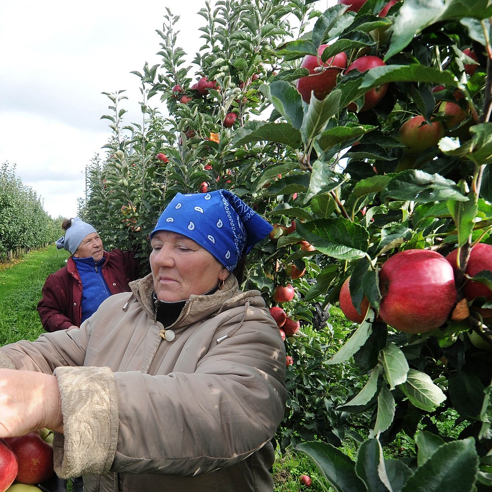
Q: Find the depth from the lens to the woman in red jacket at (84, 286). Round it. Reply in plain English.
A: About 2.7 m from the camera.
